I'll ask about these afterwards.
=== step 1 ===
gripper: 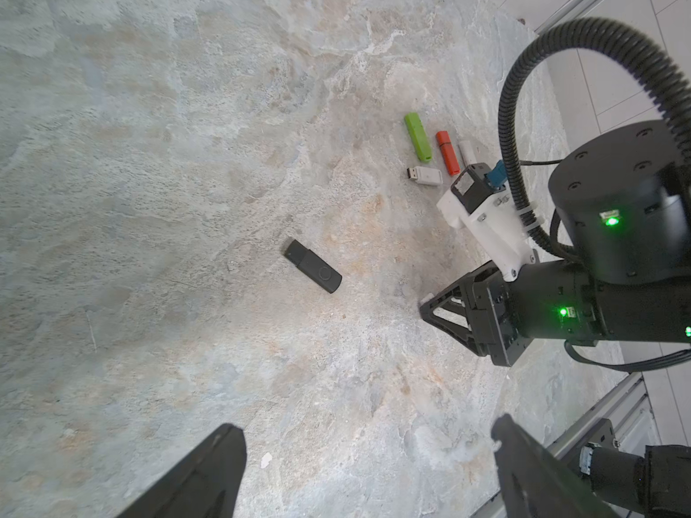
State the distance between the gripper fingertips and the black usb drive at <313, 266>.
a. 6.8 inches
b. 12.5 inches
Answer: a. 6.8 inches
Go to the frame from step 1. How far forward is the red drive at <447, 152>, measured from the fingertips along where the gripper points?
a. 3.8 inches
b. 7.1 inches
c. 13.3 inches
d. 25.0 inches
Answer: c. 13.3 inches
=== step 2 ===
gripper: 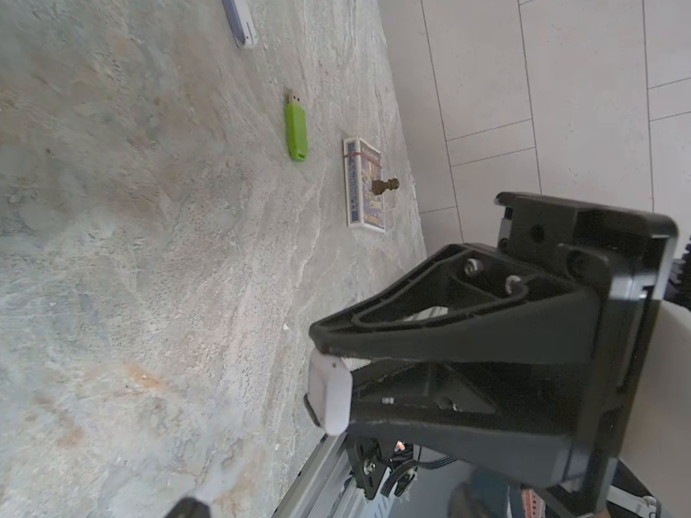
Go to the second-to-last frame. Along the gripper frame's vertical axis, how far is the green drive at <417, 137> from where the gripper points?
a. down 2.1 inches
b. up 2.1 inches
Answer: b. up 2.1 inches
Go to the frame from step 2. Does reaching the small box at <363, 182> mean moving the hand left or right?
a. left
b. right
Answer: b. right
